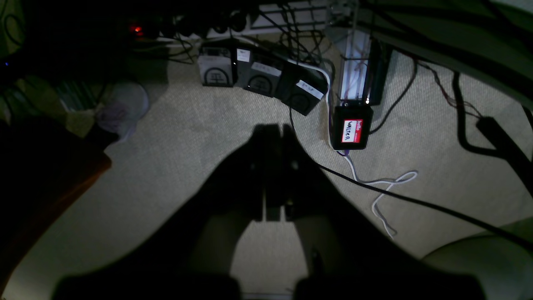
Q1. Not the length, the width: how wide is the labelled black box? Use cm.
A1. Roughly 11.0 cm

